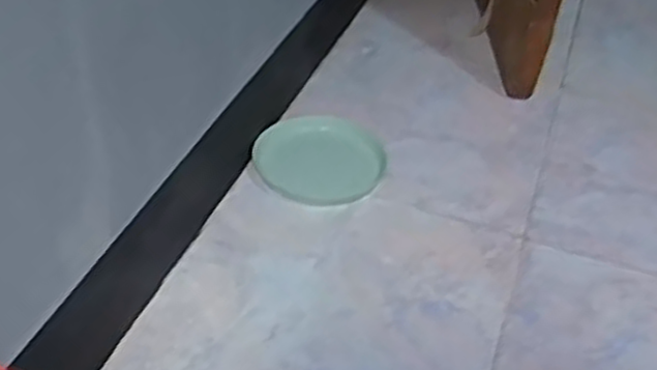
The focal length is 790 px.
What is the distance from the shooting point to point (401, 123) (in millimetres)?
1213

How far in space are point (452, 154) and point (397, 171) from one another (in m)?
0.082

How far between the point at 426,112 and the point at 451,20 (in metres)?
0.332

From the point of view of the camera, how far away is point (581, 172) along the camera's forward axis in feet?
3.672

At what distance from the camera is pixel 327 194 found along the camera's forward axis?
105.6 centimetres

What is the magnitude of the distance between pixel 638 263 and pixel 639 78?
0.452 meters

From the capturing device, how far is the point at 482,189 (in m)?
1.082

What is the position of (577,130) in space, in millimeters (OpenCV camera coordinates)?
(386, -85, 1221)

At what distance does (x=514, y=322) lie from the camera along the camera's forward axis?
899mm

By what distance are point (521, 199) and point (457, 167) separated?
103 millimetres

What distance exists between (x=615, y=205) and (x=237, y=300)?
0.543 metres

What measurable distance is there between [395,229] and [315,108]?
0.322 m

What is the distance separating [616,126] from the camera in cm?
123.4

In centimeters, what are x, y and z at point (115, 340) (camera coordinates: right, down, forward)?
(-22.3, 16.3, 82.4)

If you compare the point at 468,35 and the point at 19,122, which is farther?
the point at 468,35

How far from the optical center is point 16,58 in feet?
1.802

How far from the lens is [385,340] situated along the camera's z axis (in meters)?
0.876

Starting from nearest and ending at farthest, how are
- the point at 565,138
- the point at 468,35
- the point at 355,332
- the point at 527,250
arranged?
the point at 355,332, the point at 527,250, the point at 565,138, the point at 468,35

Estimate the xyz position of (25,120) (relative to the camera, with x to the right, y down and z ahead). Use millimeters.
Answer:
(-219, -46, 575)

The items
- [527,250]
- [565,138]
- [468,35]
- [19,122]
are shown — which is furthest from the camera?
[468,35]

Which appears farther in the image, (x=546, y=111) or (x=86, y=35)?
(x=546, y=111)

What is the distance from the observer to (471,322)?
0.903m

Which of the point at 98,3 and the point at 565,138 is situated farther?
the point at 565,138
